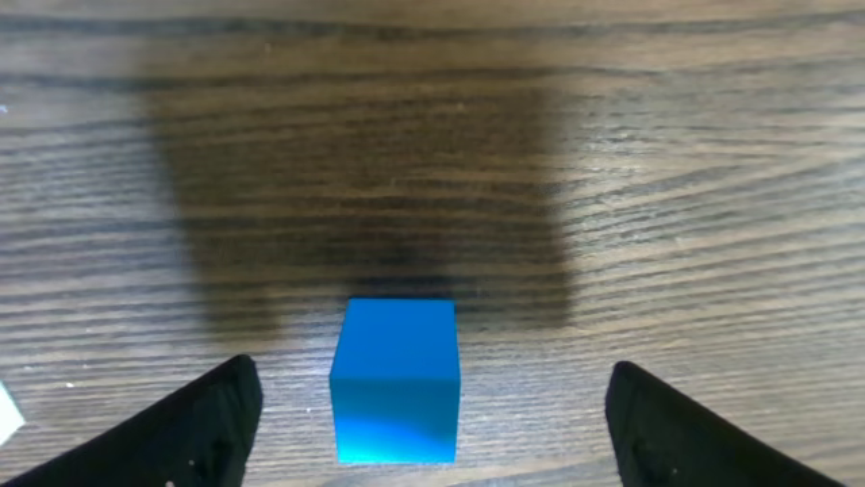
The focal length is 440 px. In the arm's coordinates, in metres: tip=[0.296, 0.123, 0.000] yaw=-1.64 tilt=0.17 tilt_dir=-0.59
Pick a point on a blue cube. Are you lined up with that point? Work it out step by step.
Blue cube: pixel (396, 382)
Going straight down, the gripper lands at: (434, 379)
Gap right in the picture ≈ -0.008 m
Gap up in the picture ≈ 0.008 m
Picture right, in the arm's axes = (cos(yaw), sin(yaw)) = (cos(-1.64), sin(-1.64)) = (-0.069, -0.998)
Picture up, in the arm's axes = (-sin(yaw), cos(yaw)) = (0.998, -0.069)
Move = gap right × picture right + gap up × picture up = -0.008 × (-0.069, -0.998) + 0.008 × (0.998, -0.069) = (0.009, 0.007) m
New position = tip + move = (0.296, 0.123) + (0.009, 0.007) = (0.305, 0.130) m
Distance to move = √(0.009² + 0.007²) = 0.011 m
Lined up (within 0.02 m)? 0.011 < 0.02, so yes
